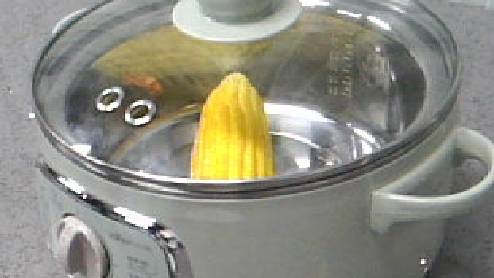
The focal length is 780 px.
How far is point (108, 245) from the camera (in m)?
0.403
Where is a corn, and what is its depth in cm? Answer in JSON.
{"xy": [234, 135], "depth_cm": 46.7}
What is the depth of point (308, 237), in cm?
37.7
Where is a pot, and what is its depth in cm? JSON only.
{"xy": [286, 261], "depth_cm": 38.4}
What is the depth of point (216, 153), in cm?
45.7
